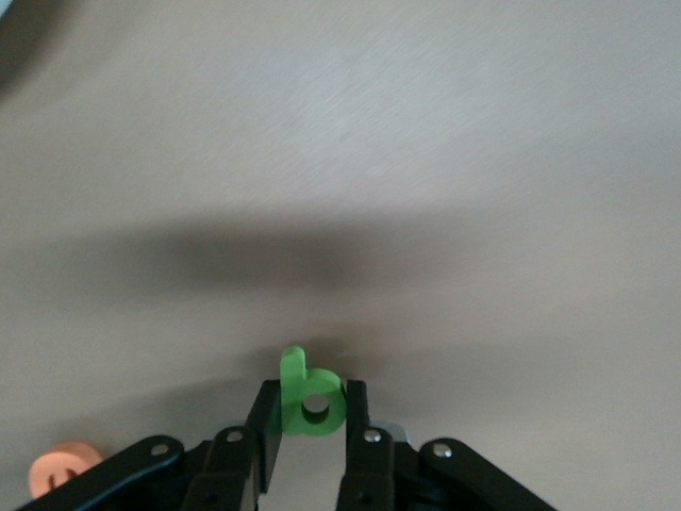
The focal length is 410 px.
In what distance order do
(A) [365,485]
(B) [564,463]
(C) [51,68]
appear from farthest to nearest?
1. (B) [564,463]
2. (C) [51,68]
3. (A) [365,485]

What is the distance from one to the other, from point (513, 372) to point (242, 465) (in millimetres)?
117

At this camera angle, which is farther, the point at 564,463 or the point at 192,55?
the point at 564,463

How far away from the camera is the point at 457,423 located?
0.174 m

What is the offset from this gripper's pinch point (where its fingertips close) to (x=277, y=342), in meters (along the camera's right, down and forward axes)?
(-0.016, -0.025, 0.003)

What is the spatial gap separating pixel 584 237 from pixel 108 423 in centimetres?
21.0

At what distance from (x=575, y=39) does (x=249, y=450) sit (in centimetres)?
17.8

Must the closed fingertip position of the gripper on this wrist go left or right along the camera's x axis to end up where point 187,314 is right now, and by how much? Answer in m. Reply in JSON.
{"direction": "left", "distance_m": 0.051}

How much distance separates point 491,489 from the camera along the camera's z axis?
0.095 metres

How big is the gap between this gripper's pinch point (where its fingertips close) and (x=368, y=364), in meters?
0.027

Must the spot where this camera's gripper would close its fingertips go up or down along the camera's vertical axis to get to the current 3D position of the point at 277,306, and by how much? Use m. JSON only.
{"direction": "up", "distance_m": 0.040}

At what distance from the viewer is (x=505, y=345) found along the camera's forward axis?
0.553ft

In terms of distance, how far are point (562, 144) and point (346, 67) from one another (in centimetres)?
8.7

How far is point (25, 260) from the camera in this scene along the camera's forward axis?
16.0 cm

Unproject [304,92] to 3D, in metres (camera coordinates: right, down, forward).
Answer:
(-0.014, -0.061, 0.152)

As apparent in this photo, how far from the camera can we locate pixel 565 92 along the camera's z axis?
0.153 meters

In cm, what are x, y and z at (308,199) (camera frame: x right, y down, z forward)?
(-1.3, -2.2, 15.8)

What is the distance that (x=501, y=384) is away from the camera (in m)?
0.171

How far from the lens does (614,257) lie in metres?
0.163

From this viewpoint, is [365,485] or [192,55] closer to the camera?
[365,485]

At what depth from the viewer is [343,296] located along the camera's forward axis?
6.47 inches

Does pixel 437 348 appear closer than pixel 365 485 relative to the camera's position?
No

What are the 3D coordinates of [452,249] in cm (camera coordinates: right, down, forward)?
(4.3, -0.3, 16.2)

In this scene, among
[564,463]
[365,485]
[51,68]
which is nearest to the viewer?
[365,485]

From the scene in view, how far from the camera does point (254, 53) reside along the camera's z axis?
150mm

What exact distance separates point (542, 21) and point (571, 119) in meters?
0.037

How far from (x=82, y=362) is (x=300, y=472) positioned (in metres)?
0.102
